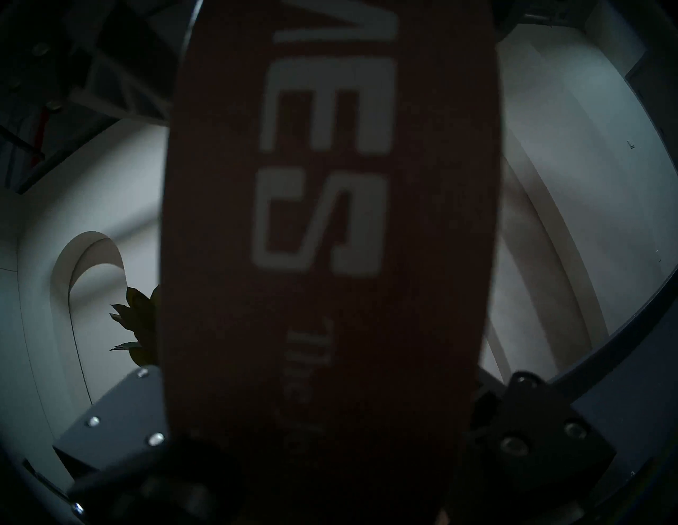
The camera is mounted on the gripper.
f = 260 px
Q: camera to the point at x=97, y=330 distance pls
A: Roughly 1.54 metres
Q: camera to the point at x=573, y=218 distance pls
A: Roughly 1.34 metres
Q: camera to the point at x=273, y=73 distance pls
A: Roughly 0.04 metres
